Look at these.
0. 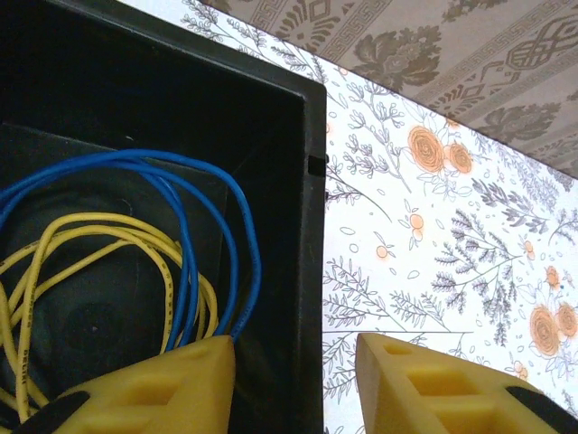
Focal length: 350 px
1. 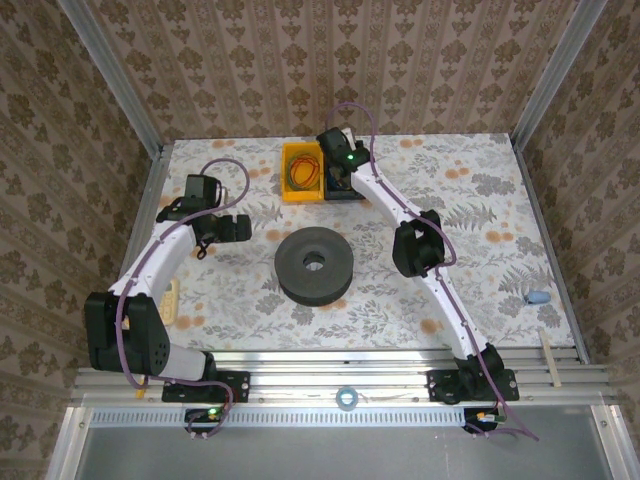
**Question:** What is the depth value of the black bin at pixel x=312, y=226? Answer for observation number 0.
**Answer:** About 4.4 inches from the camera.

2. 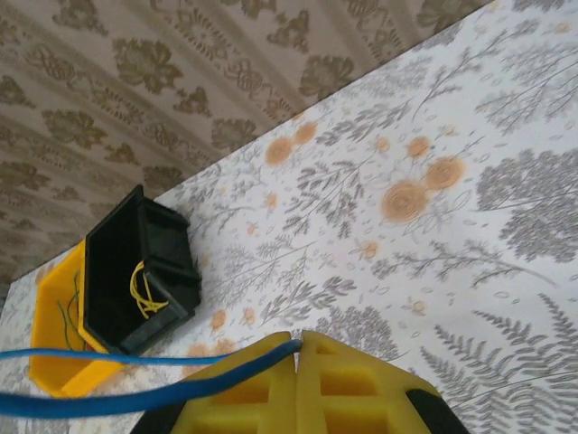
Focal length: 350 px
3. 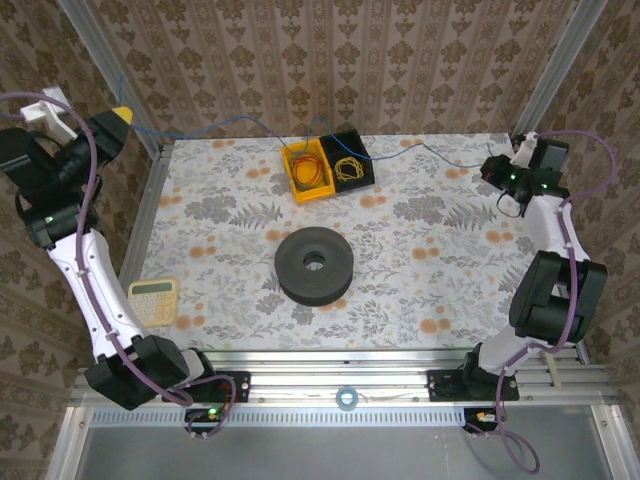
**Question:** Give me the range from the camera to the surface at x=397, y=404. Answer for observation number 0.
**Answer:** Estimated at 2.4 inches.

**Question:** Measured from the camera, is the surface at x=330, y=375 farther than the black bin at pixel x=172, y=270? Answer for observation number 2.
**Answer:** no

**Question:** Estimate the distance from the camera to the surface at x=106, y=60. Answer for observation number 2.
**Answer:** 14.0 inches from the camera.

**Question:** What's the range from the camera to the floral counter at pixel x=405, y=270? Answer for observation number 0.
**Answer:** It's about 9.2 inches away.

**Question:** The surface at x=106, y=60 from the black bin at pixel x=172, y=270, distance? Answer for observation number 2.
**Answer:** Best guess: 9.0 inches.

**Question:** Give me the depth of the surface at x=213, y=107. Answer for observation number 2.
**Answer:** 16.6 inches, roughly.

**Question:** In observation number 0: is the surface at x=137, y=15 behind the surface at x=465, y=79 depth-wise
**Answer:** no

